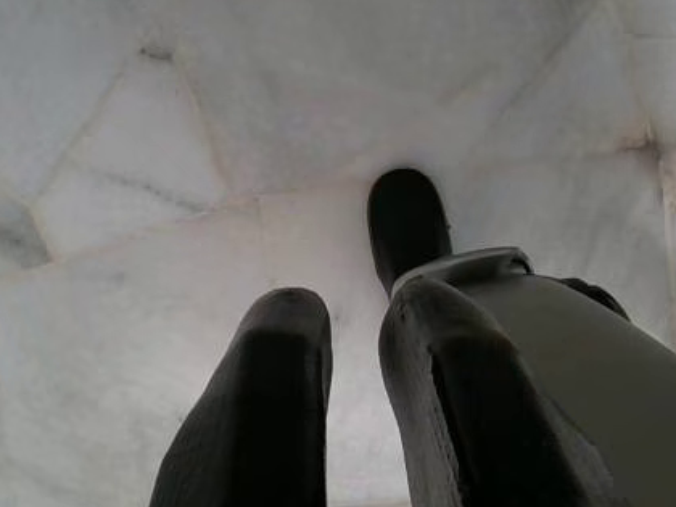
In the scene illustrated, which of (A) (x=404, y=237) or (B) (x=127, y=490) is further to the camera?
(B) (x=127, y=490)

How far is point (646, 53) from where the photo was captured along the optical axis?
24.13 inches

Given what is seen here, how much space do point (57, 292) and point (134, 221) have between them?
0.11m

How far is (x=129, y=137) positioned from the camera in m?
0.64

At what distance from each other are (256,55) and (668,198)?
409 millimetres

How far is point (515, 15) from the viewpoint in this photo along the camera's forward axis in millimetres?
612

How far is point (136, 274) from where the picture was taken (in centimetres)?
66.2

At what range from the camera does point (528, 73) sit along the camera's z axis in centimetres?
61.8

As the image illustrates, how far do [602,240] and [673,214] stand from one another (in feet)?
0.22

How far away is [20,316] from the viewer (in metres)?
0.68

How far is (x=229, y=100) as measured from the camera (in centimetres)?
63.3

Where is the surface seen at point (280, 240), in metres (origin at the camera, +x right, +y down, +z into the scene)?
(-0.056, -0.013, 0.649)

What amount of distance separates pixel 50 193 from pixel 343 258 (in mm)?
303

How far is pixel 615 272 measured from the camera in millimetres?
637

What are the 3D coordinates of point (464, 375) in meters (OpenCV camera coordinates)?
(0.013, 0.013, 0.069)

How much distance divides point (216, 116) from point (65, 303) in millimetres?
250

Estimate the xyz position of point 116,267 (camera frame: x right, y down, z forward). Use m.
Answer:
(-0.225, 0.015, 0.663)

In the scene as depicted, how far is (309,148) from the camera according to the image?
636 millimetres

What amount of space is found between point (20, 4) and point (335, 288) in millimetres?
415
